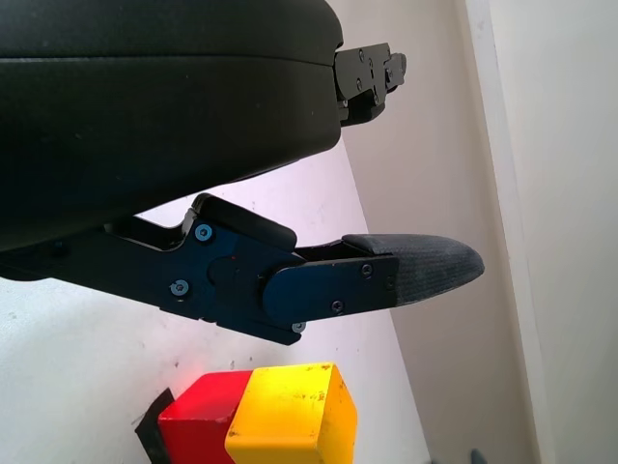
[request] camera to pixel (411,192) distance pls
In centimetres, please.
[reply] ~45.8 centimetres.
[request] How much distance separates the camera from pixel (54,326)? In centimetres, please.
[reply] ~14.3 centimetres.
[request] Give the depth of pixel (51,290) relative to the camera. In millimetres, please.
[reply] ~144 millimetres.
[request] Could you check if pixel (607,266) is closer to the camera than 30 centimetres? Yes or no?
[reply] No.
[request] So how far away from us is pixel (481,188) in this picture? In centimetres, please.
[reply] ~42.9 centimetres.
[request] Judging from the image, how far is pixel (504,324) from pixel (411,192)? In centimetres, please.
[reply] ~21.2 centimetres.
